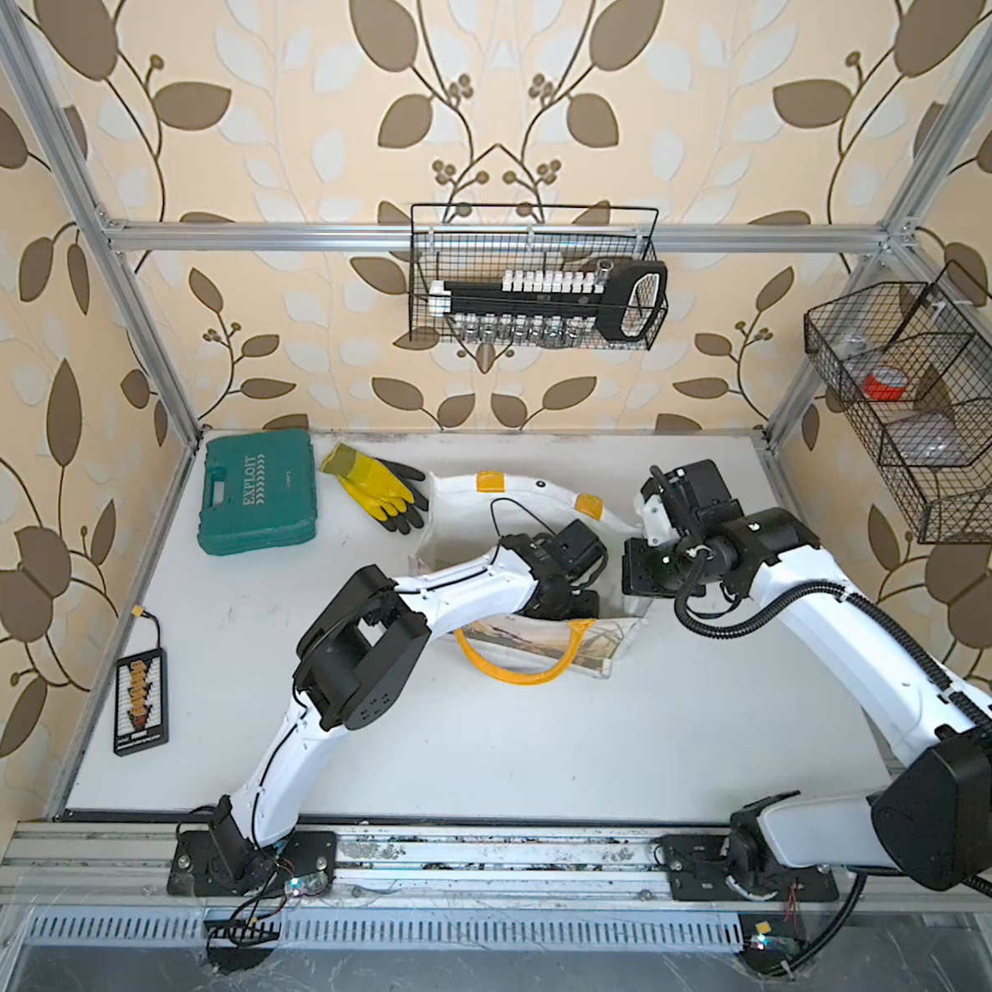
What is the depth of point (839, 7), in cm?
73.2
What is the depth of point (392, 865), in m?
0.762
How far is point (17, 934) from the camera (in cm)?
70.8
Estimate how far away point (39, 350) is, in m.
0.826
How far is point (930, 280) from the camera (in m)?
0.828
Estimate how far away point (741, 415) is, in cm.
122.8
